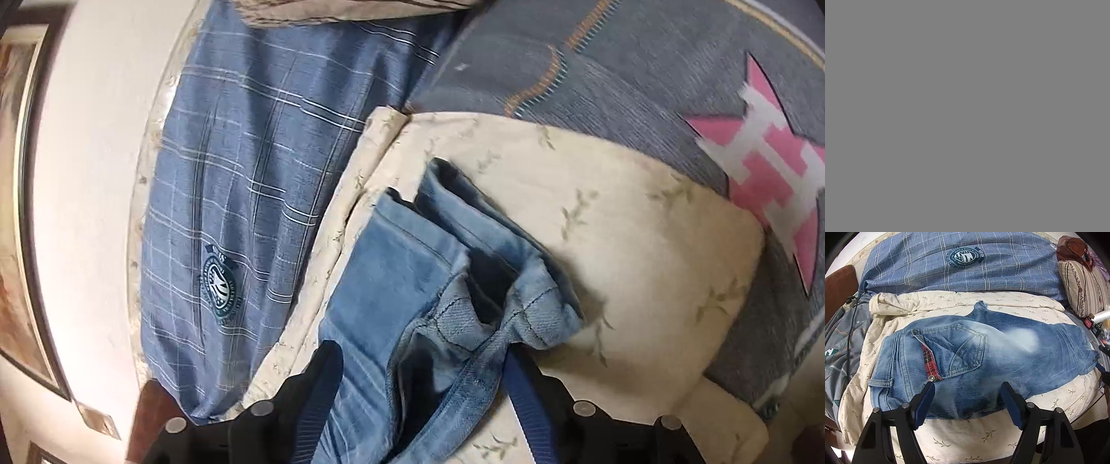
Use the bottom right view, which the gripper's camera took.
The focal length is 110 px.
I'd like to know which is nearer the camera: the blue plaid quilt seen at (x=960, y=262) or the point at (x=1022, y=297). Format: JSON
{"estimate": "blue plaid quilt seen at (x=960, y=262)"}
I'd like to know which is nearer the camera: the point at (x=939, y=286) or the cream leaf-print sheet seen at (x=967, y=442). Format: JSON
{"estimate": "cream leaf-print sheet seen at (x=967, y=442)"}
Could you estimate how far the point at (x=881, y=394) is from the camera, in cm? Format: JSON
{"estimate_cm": 11}
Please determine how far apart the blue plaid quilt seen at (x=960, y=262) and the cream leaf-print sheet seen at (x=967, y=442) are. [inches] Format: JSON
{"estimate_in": 20}
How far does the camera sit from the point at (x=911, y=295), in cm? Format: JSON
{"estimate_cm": 35}
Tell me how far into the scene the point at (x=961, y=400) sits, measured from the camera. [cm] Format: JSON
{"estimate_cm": 13}
